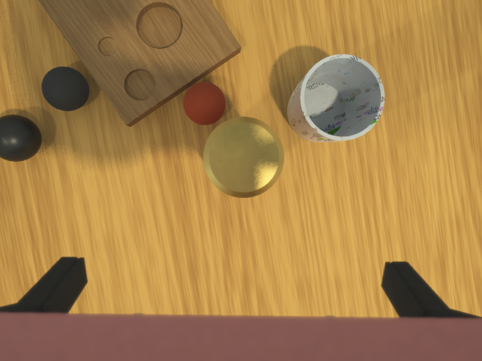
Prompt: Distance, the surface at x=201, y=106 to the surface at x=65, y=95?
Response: Around 119 mm.

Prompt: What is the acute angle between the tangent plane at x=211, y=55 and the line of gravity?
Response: Around 90 degrees.

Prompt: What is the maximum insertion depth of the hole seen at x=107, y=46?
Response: Around 3 mm.

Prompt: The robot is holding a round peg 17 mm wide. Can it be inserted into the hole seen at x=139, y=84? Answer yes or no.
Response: Yes.

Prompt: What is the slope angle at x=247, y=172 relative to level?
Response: Around 0 degrees.

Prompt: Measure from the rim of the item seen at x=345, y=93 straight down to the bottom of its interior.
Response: Around 76 mm.

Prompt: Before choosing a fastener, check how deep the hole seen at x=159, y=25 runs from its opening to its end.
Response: Around 11 mm.

